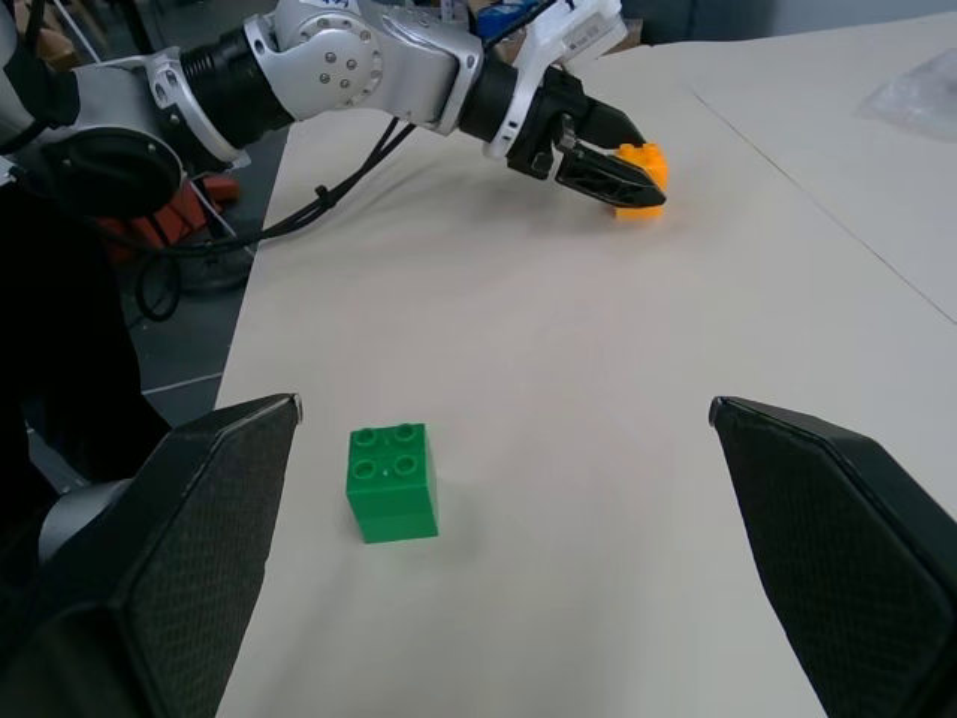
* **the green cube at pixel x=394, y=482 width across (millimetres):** 32
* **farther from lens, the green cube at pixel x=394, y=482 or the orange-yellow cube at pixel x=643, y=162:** orange-yellow cube
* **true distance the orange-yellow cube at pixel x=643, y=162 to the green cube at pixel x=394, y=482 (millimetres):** 280
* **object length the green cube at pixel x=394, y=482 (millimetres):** 46
